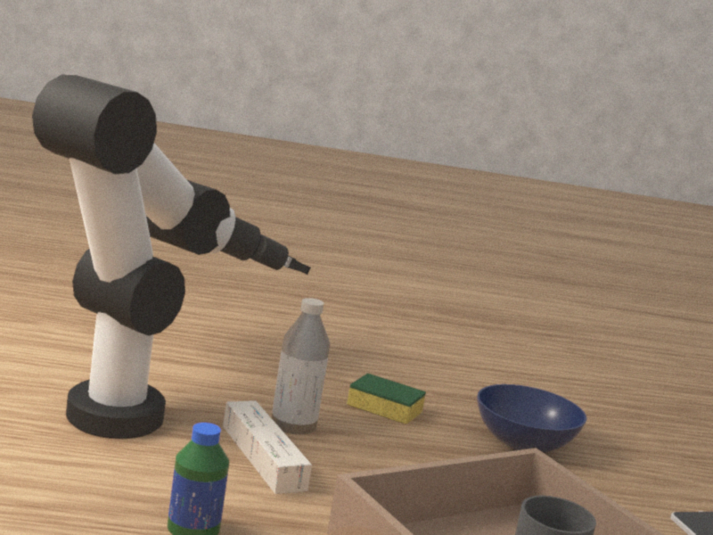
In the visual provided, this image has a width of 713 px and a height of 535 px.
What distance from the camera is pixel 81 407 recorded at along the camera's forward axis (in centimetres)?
138.4

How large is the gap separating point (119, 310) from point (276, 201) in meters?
1.547

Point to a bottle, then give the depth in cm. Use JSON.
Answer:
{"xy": [301, 372], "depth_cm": 146.4}

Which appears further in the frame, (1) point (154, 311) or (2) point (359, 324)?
(2) point (359, 324)

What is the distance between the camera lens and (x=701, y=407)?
6.109 ft

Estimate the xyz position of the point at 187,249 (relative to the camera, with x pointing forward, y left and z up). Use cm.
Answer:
(153.7, 24.0, 2.6)

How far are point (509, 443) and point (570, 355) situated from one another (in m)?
0.521

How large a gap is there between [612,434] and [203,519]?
75.1cm

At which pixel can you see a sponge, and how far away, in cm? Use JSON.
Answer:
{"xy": [386, 398], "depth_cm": 158.7}

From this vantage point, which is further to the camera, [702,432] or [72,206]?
[72,206]

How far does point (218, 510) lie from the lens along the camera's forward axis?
3.898 ft

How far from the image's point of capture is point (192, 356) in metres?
1.708

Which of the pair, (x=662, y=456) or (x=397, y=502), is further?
(x=662, y=456)

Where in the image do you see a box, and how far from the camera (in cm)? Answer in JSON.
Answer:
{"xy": [266, 448], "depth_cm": 134.8}

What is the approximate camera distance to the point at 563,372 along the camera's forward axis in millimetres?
1921

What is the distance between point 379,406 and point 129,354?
1.301 ft

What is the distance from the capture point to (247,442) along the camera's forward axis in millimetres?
1396

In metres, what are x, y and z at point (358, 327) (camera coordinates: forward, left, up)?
(1.976, -0.004, -0.110)

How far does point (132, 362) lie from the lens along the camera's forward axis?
4.559ft

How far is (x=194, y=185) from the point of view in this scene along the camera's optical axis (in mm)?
1552
